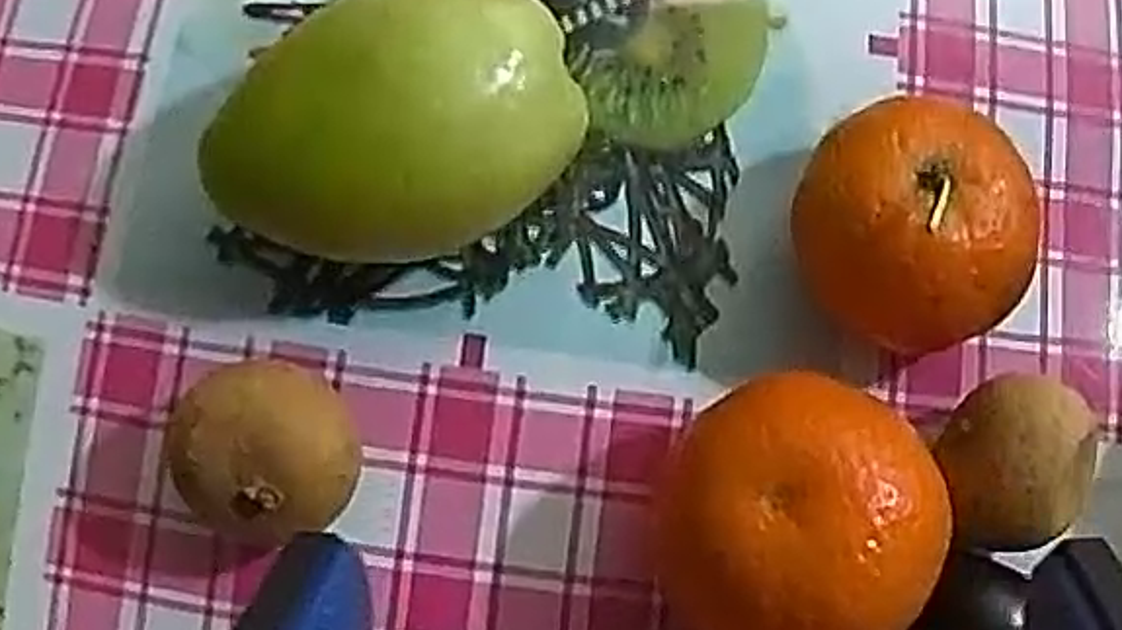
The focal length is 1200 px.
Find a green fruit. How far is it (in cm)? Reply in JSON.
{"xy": [395, 119], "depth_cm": 15.2}
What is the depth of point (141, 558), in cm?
16.2
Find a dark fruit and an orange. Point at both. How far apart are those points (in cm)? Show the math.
Dark fruit: pixel (970, 627), depth ≈ 15.4 cm
Orange: pixel (804, 519), depth ≈ 14.5 cm
Offset in the image plane ≈ 3.0 cm
Depth offset = 15.4 - 14.5 = 0.9 cm
Distance = √(offset in the image plane² + depth offset²) = √(3.0² + 0.9²) = 3.1 cm
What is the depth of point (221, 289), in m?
0.176
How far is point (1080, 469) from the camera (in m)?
0.163
